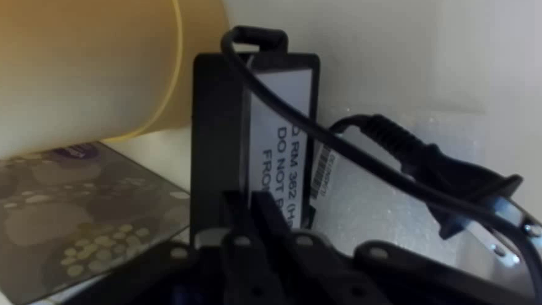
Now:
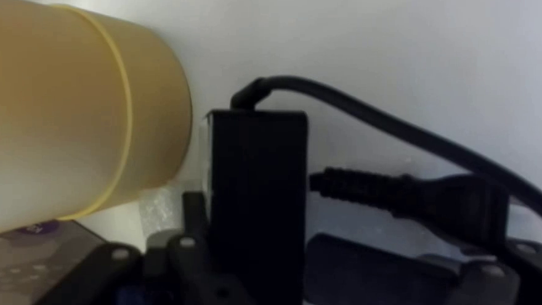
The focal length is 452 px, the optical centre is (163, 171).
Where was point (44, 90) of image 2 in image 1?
[114, 12]
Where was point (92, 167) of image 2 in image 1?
[148, 88]
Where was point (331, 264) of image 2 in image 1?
on the gripper
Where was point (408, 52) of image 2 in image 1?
out of view
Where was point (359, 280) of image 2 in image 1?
on the gripper
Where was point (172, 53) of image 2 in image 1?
out of view
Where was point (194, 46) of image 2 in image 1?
out of view
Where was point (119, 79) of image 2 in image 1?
[172, 7]
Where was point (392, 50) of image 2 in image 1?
out of view
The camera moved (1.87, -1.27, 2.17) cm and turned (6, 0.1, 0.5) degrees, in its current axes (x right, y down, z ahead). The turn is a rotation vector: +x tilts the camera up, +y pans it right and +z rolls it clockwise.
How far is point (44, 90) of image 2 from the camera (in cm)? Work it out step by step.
In image 1: (114, 12)
Lens distortion: small
With the camera's turn undone = (114, 12) rotated by (-6, -0.1, -0.5) degrees = (114, 64)
Shift in x = 114 - 44 = 70 px
Pixels from centre = 114 - 163 = -49 px
Depth = (focal length × move right - pixels from centre × move ahead) / shift = (452 × 1.87 - (-49) × 2.17) / 70 = (845.24 - (-106.33)) / 70 = 951.57 / 70 = 13.6 cm
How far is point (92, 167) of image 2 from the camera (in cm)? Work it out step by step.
In image 1: (148, 88)
Lens distortion: small
With the camera's turn undone = (148, 88) rotated by (-6, -0.1, -0.5) degrees = (147, 136)
Shift in x = 147 - 92 = 55 px
Pixels from centre = 147 - 163 = -16 px
Depth = (focal length × move right - pixels from centre × move ahead) / shift = (452 × 1.87 - (-16) × 2.17) / 55 = (845.24 - (-34.72)) / 55 = 879.96 / 55 = 16.0 cm
